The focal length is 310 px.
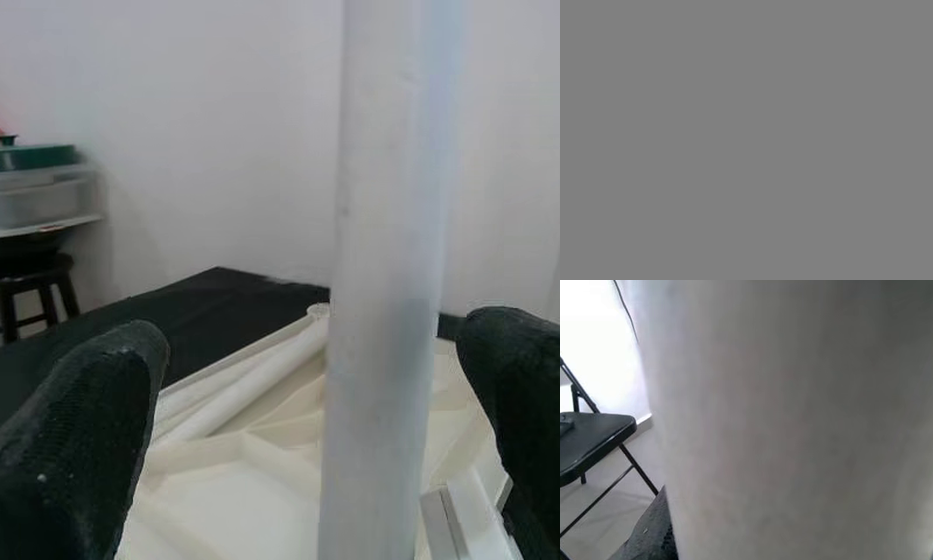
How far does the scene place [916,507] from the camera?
55 mm

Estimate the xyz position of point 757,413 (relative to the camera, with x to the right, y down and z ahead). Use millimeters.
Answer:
(2, -1, 48)

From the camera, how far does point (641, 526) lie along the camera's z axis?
0.070m

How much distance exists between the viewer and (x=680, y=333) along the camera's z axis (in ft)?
0.156

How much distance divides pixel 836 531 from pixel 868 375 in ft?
0.094

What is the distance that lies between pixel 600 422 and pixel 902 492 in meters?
0.999

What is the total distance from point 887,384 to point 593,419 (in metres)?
1.029

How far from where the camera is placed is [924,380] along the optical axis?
4.5cm

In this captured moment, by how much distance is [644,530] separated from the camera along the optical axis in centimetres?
6.9

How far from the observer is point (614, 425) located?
911mm

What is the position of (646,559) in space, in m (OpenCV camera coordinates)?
(-0.021, 0.029, 0.063)

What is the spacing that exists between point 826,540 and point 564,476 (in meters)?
0.864

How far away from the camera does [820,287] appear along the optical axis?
0.133 ft

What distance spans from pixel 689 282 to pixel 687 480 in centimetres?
3.5

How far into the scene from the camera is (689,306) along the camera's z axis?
0.148 ft

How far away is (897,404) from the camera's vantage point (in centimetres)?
4.6

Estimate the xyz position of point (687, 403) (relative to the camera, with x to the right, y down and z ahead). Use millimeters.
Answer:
(-10, -3, 52)
